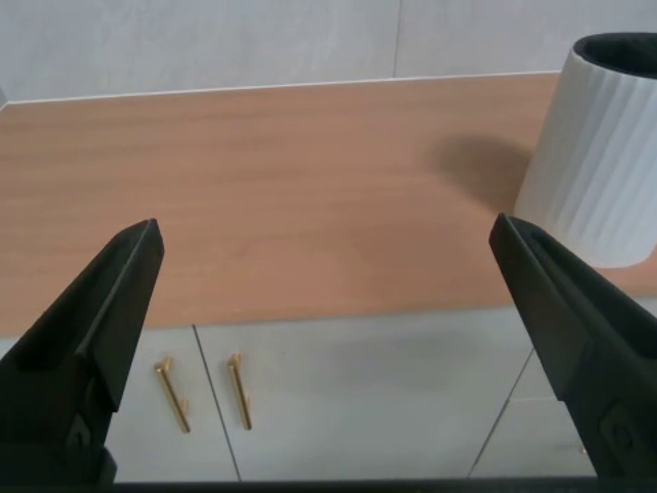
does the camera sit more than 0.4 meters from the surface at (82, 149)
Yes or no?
Yes.
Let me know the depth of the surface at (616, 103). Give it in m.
0.366 meters.
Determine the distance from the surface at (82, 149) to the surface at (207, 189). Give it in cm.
23.7 centimeters.
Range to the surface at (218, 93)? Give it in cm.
79.6 centimeters.
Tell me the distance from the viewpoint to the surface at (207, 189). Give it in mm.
554 millimeters.
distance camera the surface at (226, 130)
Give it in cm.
68.1 centimeters.
